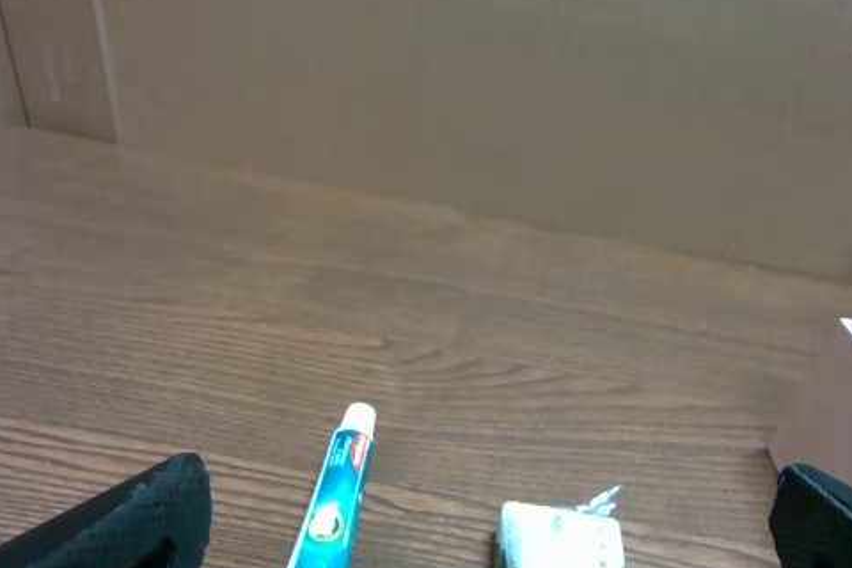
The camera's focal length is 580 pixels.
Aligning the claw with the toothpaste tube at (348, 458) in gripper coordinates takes 71 millimeters to the left and 131 millimeters down.
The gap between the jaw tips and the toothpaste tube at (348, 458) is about 207 millimeters.
